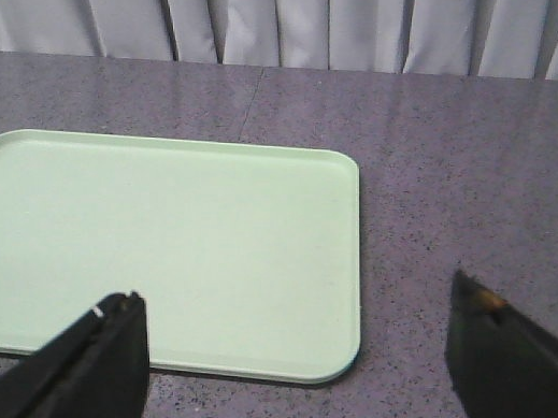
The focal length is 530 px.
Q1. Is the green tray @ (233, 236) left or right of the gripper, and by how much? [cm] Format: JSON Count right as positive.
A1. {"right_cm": -4.7}

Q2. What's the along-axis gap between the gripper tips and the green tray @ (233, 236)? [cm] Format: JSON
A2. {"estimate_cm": 30.0}

